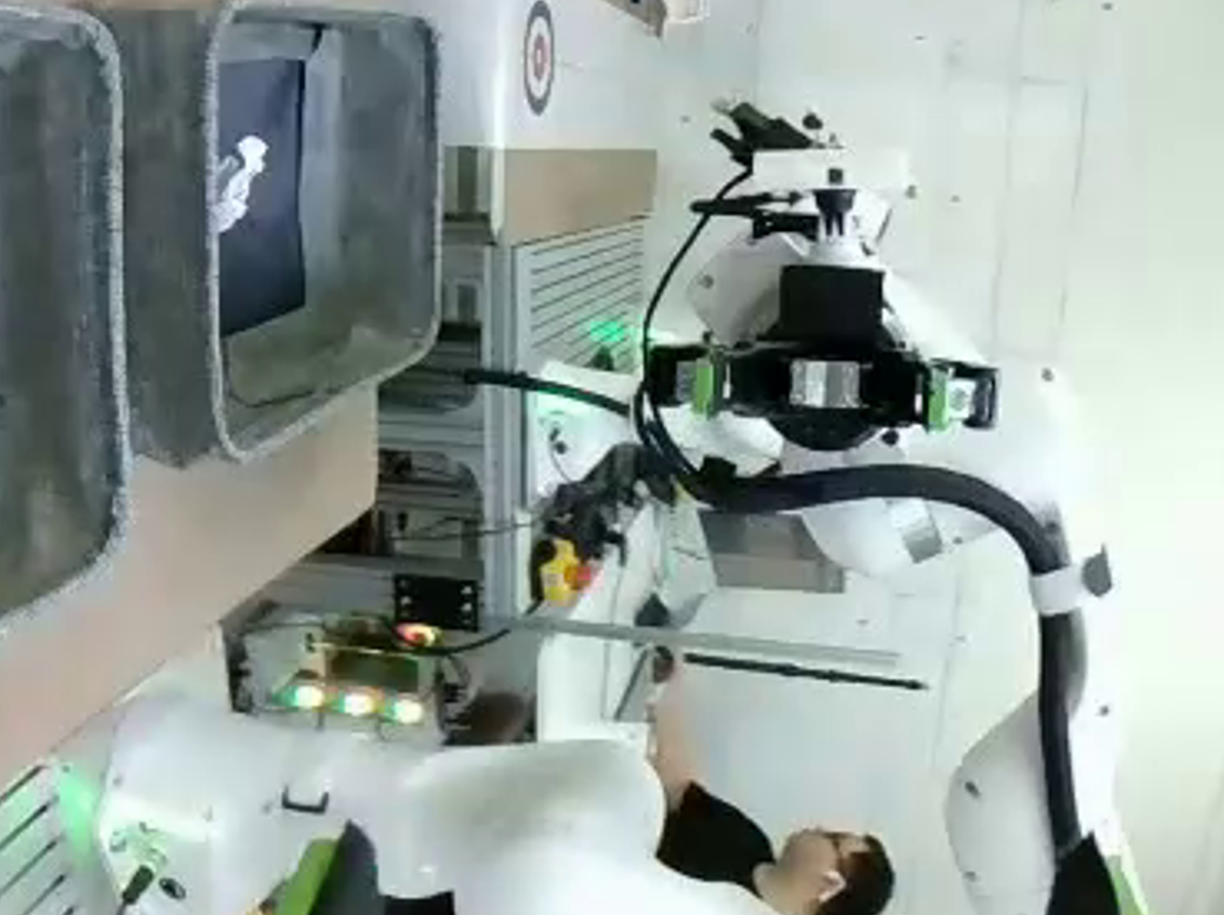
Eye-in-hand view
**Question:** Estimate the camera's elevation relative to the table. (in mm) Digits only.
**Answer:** 371

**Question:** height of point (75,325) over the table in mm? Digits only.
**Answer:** 62

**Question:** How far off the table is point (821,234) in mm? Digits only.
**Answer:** 340

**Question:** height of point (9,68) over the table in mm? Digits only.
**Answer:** 34

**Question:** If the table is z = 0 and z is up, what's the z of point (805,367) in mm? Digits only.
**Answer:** 342

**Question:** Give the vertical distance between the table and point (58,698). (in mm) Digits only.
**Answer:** 0

